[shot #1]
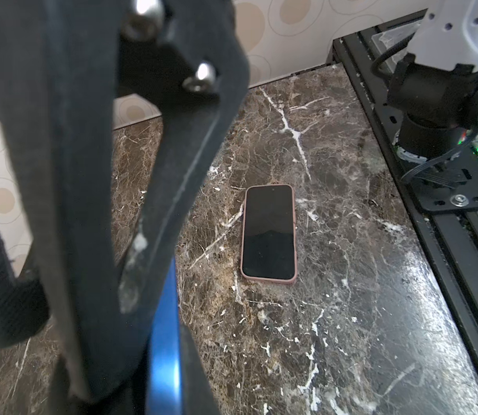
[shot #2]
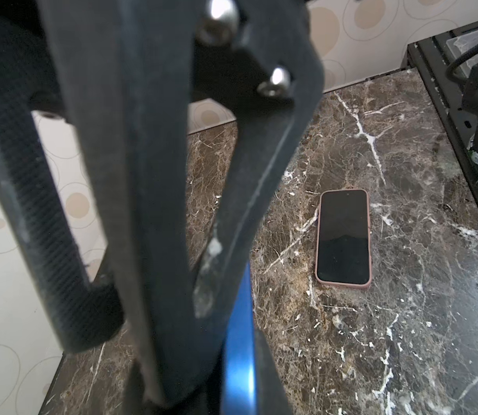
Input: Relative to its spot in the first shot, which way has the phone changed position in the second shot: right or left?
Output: right
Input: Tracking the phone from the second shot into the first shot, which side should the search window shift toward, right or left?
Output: left
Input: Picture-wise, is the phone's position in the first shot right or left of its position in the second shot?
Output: left
